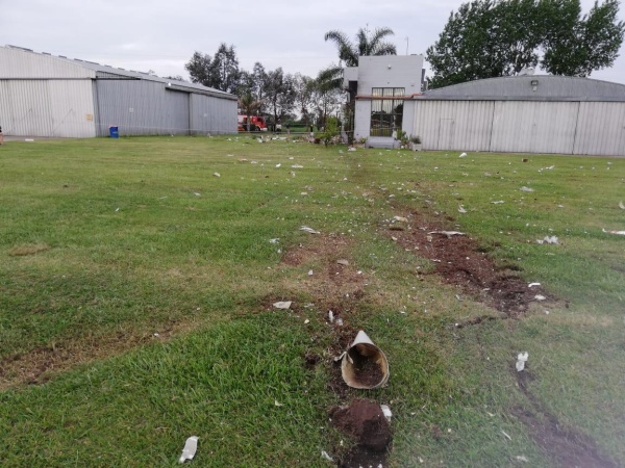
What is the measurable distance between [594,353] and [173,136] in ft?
99.7

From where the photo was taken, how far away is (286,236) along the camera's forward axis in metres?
4.92

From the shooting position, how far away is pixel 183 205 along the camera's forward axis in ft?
21.0

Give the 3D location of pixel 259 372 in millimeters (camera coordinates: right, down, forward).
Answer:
(-275, 727, 2467)

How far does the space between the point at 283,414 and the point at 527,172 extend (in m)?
12.1

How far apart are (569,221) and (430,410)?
4.90 m

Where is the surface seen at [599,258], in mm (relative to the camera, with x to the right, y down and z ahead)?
(2714, 232, 4461)

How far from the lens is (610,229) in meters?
5.77

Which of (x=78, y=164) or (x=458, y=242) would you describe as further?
(x=78, y=164)

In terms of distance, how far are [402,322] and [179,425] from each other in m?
1.51

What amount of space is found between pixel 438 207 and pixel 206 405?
5431mm

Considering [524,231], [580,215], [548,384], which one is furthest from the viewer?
[580,215]

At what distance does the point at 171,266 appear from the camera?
3.88 m

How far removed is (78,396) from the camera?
7.41 feet

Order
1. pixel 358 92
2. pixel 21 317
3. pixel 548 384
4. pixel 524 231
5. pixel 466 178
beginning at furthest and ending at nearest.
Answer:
pixel 358 92, pixel 466 178, pixel 524 231, pixel 21 317, pixel 548 384

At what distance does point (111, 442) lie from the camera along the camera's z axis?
199 centimetres

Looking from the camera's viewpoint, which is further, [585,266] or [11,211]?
[11,211]

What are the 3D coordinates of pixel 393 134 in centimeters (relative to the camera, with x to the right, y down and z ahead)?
(435, -536, 2539)

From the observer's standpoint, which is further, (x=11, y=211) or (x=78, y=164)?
(x=78, y=164)

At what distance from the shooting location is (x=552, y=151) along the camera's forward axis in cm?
2398

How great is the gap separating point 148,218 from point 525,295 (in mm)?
4117

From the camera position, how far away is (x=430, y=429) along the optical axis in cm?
212

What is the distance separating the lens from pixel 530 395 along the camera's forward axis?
233cm
